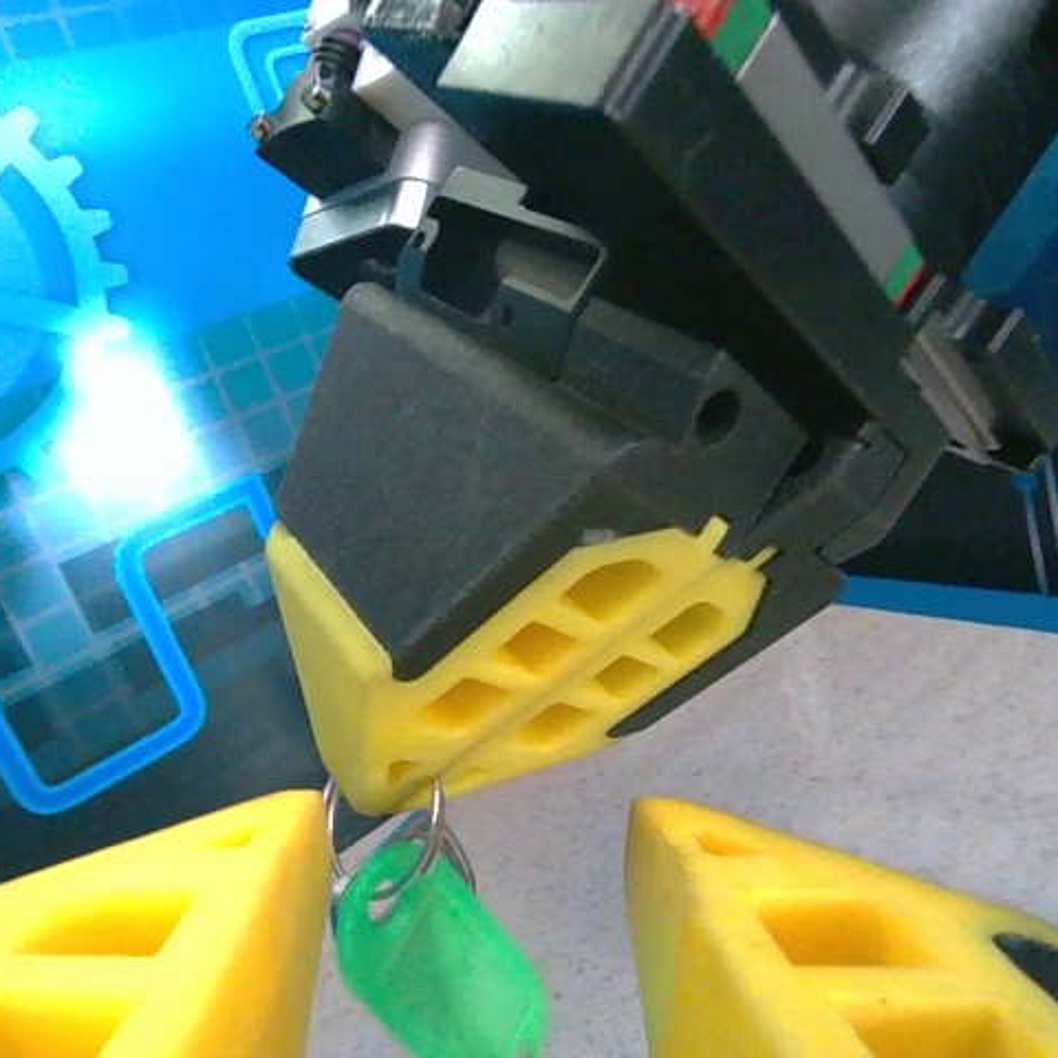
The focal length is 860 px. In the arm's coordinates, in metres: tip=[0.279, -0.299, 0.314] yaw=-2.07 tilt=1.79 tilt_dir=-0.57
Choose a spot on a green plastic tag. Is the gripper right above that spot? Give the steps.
Green plastic tag: pixel (435, 968)
Where the gripper would land: (474, 842)
Error right in the picture ≈ -0.013 m
Error up in the picture ≈ 0.011 m (as if seen from straight overhead; perspective puts the point's pixel below the landing spot)
Picture right, in the arm's axes = (cos(yaw), sin(yaw)) = (cos(-2.07), sin(-2.07)) = (-0.479, -0.878)
Picture up, in the arm's axes = (-sin(yaw), cos(yaw)) = (0.878, -0.479)
Move = error right × picture right + error up × picture up = -0.013 × (-0.479, -0.878) + 0.011 × (0.878, -0.479) = (0.016, 0.006) m
Target = tip + move = (0.279, -0.299) + (0.016, 0.006) = (0.295, -0.293) m
Length of the move = √(0.016² + 0.006²) = 0.017 m
Lined up (within 0.02 m)? 0.017 < 0.02, so yes
